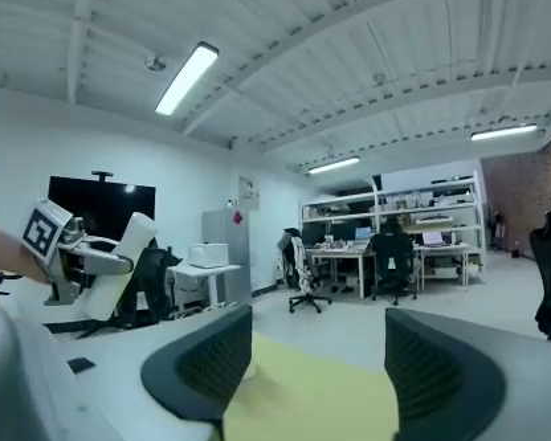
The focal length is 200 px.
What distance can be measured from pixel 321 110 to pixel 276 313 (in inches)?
115.44

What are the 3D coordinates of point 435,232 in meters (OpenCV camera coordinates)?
(2.476, 0.209, 2.512)

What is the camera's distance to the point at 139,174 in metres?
2.586

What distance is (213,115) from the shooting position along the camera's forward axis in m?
2.836

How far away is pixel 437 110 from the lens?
2.095 m

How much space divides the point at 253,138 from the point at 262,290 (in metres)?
2.765

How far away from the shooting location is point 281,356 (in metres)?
0.541

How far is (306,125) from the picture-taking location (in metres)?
3.031

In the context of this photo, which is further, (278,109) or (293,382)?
(278,109)

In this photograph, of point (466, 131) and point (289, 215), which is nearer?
point (466, 131)

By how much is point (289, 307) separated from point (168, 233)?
2.001 meters

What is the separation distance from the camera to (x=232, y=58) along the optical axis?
69.85 inches

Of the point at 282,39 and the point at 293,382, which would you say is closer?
the point at 293,382

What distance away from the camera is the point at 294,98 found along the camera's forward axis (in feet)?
7.878

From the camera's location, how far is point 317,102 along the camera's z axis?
2.448m

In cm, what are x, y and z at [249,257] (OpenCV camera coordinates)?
(-39.4, 55.5, 304.4)

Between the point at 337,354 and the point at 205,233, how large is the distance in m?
2.427

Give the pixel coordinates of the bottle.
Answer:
[135, 237]
